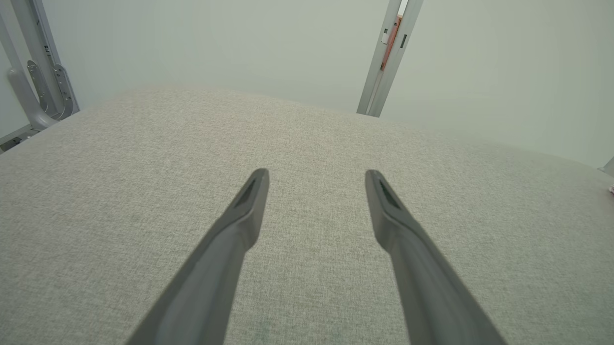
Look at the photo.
What's nearer the camera in this picture, the spot at (240,233) or the spot at (326,280)? Answer: The spot at (240,233)
Is it the spot at (336,153) or the spot at (249,22) that's farther from the camera? Answer: The spot at (249,22)
Camera distance of the spot at (352,185)? Answer: Approximately 27.1 cm
what depth is the spot at (545,287) at Answer: Approximately 21.2 cm
